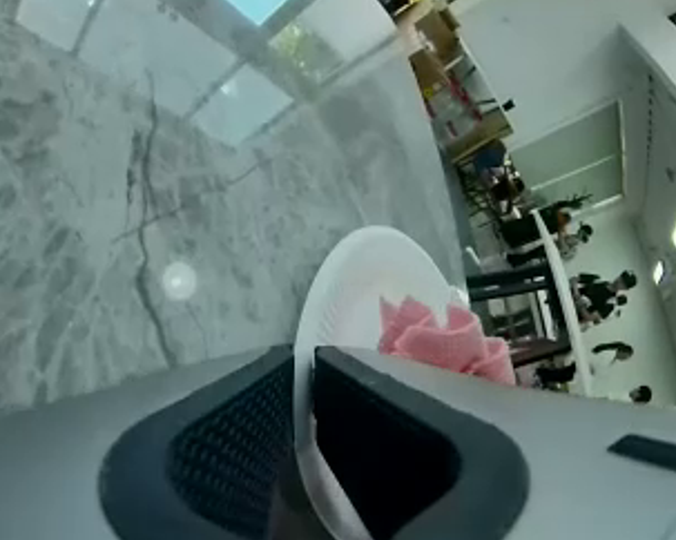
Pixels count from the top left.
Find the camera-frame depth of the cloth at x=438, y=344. Around 11.4 cm
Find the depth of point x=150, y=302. Around 7.7 cm
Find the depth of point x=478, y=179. Around 414.9 cm
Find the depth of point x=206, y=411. Around 7.0 cm
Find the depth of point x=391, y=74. Around 31.6 cm
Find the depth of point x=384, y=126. Around 24.8 cm
